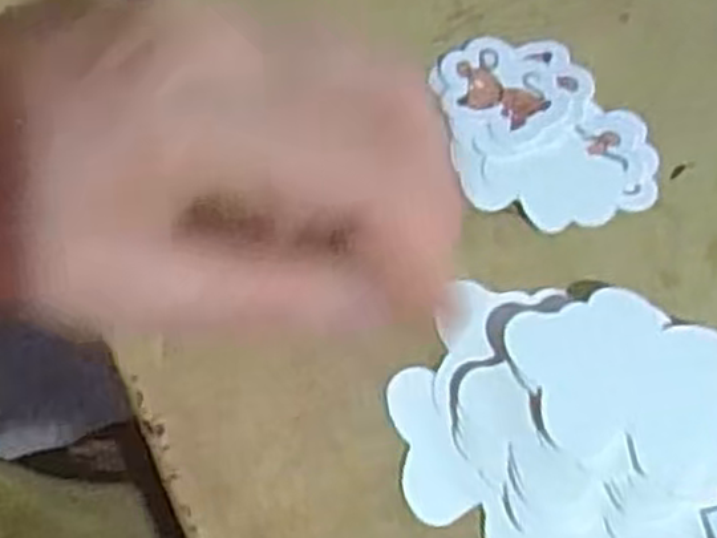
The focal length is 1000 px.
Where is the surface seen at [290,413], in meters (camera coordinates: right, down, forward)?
(-0.019, 0.041, 0.279)

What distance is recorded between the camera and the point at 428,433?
0.28 meters

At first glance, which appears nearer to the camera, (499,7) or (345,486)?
(345,486)

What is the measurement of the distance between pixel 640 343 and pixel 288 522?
0.11 m

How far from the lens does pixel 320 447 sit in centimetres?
27.7

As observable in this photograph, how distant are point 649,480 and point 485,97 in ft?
0.42

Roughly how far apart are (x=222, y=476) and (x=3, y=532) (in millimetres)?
139

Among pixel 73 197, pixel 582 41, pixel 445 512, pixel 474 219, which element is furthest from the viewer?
pixel 582 41

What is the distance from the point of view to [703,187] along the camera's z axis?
12.82 inches

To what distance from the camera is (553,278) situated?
0.30m

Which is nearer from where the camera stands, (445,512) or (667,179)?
(445,512)

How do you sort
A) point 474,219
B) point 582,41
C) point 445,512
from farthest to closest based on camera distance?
point 582,41
point 474,219
point 445,512

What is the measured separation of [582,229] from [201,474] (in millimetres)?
136

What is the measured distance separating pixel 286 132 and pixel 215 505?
11.6 cm

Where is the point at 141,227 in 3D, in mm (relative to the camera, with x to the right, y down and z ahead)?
(-45, -8, 204)

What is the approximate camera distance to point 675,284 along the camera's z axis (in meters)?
0.31

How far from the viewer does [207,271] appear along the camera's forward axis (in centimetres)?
21.0

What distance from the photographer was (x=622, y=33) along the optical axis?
13.65 inches

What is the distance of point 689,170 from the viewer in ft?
1.07

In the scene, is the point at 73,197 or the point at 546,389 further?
the point at 546,389

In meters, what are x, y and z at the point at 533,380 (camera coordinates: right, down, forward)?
(0.048, 0.031, 0.284)

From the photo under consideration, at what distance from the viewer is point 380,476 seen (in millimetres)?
277

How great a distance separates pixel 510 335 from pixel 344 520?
0.229 ft
